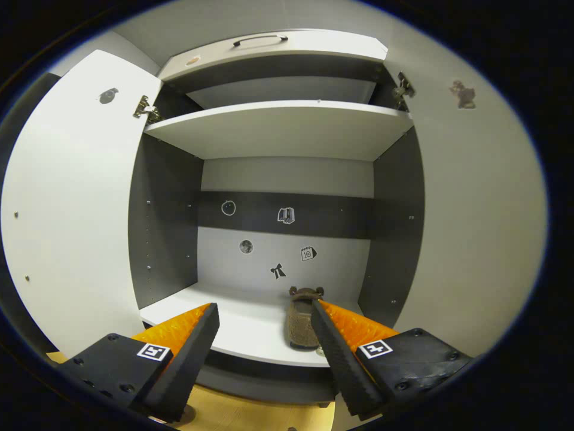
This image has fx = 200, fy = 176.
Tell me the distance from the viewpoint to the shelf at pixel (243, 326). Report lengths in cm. 32.6 centimetres
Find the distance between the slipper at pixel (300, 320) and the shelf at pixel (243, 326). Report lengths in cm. 14.5 centimetres
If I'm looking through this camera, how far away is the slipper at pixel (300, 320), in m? 0.267 metres
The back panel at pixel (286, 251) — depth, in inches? 19.5 inches
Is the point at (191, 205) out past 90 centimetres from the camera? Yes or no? no
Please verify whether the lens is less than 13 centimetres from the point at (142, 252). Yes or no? no
